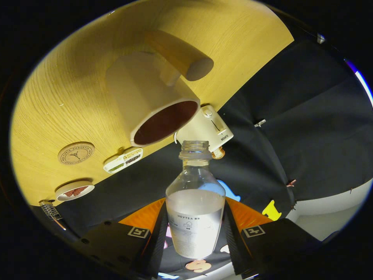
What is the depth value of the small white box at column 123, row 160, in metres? 0.362 metres, roughly.
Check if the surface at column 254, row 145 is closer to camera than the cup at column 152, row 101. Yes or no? no
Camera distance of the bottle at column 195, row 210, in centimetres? 9.3 centimetres, roughly.
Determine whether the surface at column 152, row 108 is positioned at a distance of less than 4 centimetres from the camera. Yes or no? no
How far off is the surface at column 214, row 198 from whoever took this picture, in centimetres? Depth: 9.9 centimetres.
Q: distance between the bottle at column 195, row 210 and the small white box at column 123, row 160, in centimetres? 33.9 centimetres or so.
